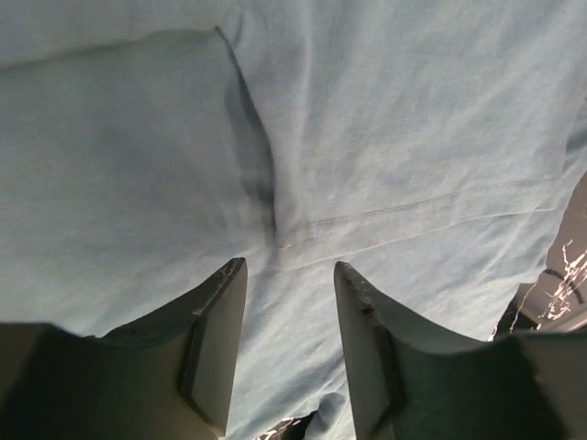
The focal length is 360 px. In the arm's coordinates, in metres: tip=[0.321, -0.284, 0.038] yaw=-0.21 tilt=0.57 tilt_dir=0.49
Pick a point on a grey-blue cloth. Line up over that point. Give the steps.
Grey-blue cloth: at (400, 139)
Where the gripper would land: (268, 241)
Gap right in the picture ≈ 0.069 m
Gap up in the picture ≈ 0.041 m
Picture right, in the arm's axes = (cos(yaw), sin(yaw)) = (cos(-0.21), sin(-0.21)) = (0.978, -0.208)
Picture up, in the arm's axes = (-sin(yaw), cos(yaw)) = (0.208, 0.978)
Move = gap right × picture right + gap up × picture up = 0.069 × (0.978, -0.208) + 0.041 × (0.208, 0.978) = (0.076, 0.026) m
New position = tip + move = (0.321, -0.284) + (0.076, 0.026) = (0.397, -0.258) m
Distance to move = √(0.076² + 0.026²) = 0.080 m
Lined up before the move (within 0.02 m)? 0.080 ≥ 0.02, so no
